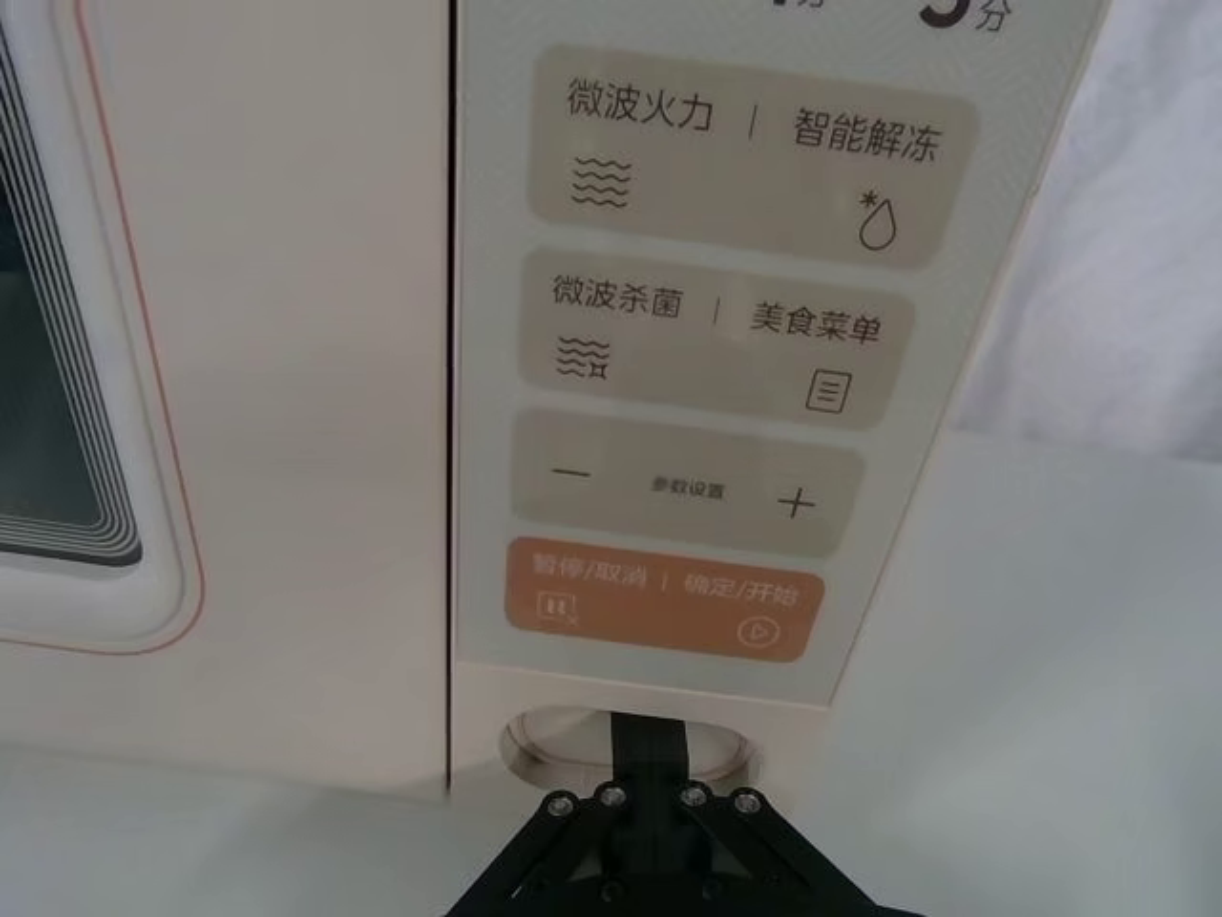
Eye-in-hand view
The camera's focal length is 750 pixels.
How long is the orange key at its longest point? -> 5.8 cm
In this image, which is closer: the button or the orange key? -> the orange key
